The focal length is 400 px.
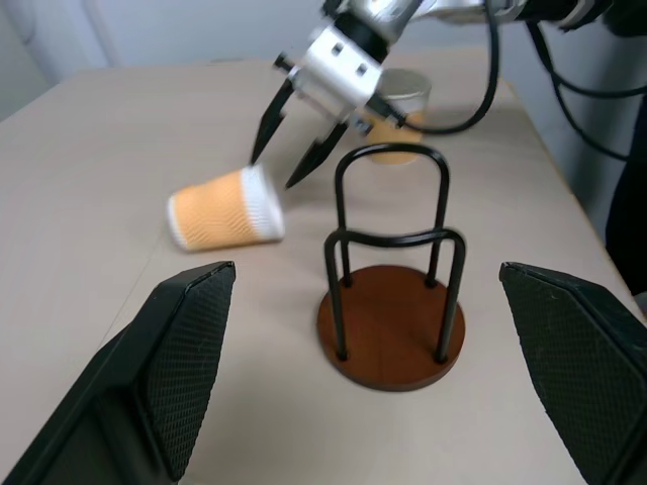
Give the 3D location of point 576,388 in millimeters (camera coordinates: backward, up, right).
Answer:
(-72, -27, 47)

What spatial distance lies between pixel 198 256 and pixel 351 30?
0.222m

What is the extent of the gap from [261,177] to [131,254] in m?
0.146

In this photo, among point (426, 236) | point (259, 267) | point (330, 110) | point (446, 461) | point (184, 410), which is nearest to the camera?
point (184, 410)

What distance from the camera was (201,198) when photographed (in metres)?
0.333

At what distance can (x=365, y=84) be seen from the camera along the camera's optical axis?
0.819 feet

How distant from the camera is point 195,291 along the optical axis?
0.077 meters

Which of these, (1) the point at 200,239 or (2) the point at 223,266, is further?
(1) the point at 200,239

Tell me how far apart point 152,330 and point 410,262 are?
27.3 centimetres

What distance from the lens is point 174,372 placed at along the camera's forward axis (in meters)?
0.067

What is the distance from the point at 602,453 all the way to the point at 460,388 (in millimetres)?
193

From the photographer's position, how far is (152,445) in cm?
6.3

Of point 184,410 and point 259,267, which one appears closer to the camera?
point 184,410

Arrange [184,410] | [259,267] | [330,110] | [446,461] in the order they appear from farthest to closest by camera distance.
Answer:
[259,267] → [330,110] → [446,461] → [184,410]

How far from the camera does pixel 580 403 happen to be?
7.1 cm

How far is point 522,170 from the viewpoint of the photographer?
398 mm

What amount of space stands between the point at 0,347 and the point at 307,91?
0.310 metres

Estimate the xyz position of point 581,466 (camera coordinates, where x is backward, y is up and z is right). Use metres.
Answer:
(-0.070, -0.040, 0.047)

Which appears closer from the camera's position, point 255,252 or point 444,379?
point 444,379

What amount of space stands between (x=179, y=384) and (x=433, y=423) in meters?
0.206

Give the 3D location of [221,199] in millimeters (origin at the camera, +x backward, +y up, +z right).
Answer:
(-328, 36, -83)

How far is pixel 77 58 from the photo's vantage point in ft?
2.824

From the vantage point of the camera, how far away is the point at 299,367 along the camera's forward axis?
26.9cm
